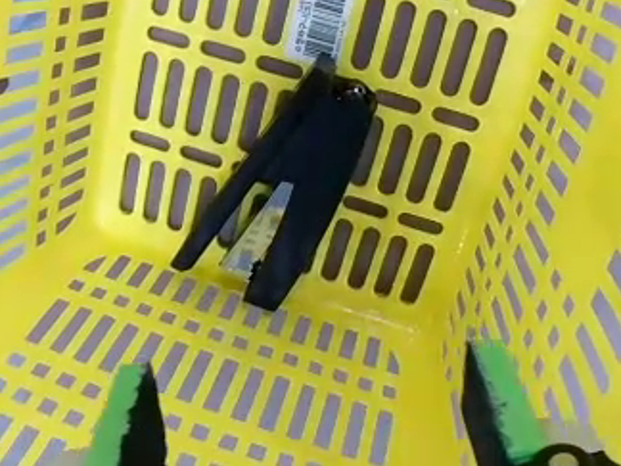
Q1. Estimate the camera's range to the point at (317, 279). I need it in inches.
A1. 13.8 inches.

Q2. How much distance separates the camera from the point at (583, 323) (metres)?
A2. 0.190 metres.

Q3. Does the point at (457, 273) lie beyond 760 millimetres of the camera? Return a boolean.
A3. False

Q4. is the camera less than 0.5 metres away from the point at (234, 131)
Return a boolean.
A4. True

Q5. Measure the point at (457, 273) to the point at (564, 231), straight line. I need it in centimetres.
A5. 11.3 centimetres.

